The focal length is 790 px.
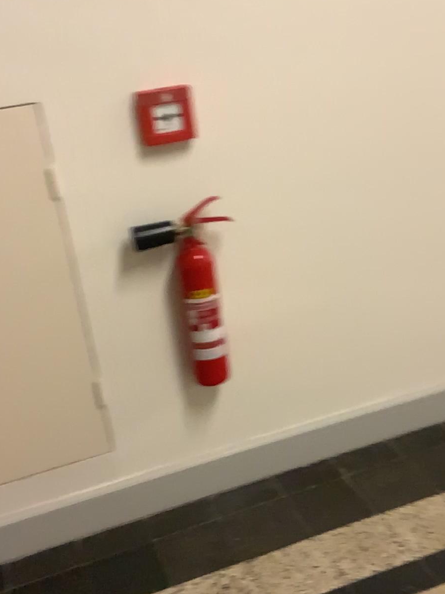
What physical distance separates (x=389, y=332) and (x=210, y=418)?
0.62 metres

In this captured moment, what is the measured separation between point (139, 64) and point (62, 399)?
92cm

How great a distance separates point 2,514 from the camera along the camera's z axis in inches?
88.5

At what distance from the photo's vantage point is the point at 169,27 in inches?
77.7

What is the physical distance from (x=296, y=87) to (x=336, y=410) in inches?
39.6

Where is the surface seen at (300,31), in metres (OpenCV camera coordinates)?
(0.20, -0.70, 2.08)

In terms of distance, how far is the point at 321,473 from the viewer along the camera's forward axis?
2447 millimetres

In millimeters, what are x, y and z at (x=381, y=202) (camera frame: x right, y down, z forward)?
(467, -278, 2315)

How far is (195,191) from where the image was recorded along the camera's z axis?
2.14 m

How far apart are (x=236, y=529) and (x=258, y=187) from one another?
96cm

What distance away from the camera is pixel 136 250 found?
2133 mm

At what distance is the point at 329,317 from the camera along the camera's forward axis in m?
2.39

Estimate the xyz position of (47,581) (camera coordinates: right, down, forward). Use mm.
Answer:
(-468, 760, 2152)

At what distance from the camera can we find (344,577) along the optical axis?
2.01 meters

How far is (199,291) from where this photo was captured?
2144mm

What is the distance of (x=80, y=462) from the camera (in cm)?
228

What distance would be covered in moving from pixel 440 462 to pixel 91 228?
1.27 m
